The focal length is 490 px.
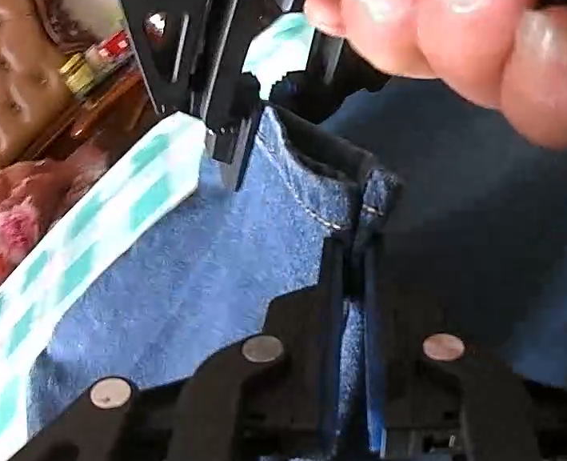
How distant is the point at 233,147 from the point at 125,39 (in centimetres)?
121.6

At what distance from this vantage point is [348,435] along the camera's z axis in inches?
5.36

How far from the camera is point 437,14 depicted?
0.066 m

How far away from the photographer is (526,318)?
0.459ft

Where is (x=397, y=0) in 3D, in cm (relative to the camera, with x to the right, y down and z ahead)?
(1.8, -3.7, 7.1)

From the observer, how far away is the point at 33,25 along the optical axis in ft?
4.047

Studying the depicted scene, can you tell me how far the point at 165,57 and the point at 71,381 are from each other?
190 mm

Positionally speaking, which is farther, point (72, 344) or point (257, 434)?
point (72, 344)

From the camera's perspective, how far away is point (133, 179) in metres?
0.540

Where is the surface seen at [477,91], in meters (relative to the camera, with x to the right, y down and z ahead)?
(0.030, -0.021, 0.070)

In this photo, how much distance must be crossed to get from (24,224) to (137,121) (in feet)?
1.198

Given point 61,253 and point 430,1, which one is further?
point 61,253

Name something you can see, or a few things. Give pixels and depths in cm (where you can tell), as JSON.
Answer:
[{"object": "blue denim pants", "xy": [215, 269]}, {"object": "green-and-white checked sheet", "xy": [95, 237], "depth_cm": 50.9}]

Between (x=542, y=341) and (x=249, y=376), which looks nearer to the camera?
(x=249, y=376)

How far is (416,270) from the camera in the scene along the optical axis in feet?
0.546

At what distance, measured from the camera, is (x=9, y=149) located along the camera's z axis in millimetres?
1374

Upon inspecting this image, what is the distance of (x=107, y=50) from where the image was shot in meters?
1.228

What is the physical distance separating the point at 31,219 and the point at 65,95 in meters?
0.490
